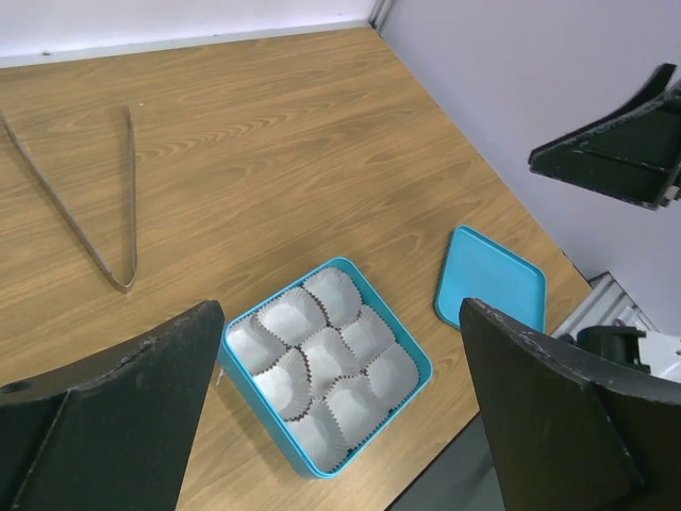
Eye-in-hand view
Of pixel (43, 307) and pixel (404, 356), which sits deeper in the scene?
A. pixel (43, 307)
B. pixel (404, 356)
B.
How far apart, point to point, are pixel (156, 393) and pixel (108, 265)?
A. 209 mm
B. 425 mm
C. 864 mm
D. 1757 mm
B.
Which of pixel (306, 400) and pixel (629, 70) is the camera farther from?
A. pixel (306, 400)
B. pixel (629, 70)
B.
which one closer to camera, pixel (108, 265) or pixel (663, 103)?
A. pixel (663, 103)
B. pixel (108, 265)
A.
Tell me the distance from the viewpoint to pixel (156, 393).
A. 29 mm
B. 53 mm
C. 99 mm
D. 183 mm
C.
